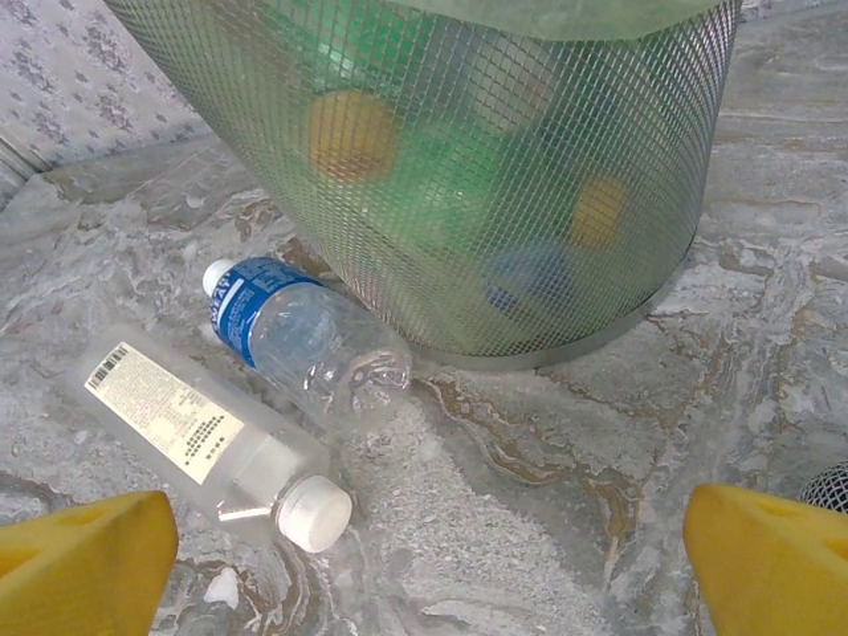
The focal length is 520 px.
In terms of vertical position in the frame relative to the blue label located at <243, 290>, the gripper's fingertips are further down.
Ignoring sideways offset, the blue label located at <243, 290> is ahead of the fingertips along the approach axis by 20 centimetres.
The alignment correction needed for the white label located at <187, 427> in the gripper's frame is 12 centimetres to the left and 9 centimetres down.
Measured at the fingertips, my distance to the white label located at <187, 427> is 20 centimetres.
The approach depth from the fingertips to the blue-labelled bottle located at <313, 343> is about 16 centimetres.
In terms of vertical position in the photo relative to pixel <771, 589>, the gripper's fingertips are further up.
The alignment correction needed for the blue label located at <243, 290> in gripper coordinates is 10 centimetres to the left and 4 centimetres down.
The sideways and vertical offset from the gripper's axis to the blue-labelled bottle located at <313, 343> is 6 centimetres to the left and 5 centimetres down.
